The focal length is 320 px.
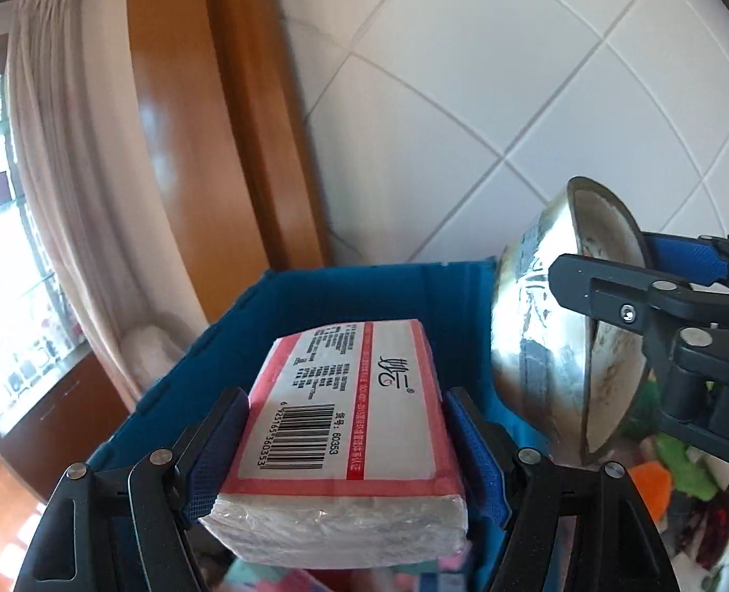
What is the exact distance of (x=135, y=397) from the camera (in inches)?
39.42

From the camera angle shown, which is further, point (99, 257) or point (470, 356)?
point (99, 257)

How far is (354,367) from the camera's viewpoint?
0.418ft

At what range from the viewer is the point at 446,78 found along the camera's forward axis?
0.55 meters

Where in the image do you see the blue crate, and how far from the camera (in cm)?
[353,293], 55.0 cm

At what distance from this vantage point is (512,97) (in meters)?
0.53

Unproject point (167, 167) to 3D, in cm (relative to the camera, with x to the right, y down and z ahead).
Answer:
(-50.0, -33.6, 65.7)

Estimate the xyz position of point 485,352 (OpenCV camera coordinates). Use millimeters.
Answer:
(168, 77, 417)

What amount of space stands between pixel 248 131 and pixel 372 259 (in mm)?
437

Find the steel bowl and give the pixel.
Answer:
(545, 324)

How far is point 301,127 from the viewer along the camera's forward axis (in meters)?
0.63

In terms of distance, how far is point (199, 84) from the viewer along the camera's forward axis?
0.53 metres

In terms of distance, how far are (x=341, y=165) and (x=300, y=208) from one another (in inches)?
5.89

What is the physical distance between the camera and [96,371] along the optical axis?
98.9cm

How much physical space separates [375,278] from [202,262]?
0.52 metres

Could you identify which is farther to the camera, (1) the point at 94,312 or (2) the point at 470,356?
(1) the point at 94,312

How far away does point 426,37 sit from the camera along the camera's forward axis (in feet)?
1.67

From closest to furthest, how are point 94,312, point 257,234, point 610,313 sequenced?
point 610,313 → point 257,234 → point 94,312

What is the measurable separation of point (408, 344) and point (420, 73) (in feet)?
2.16
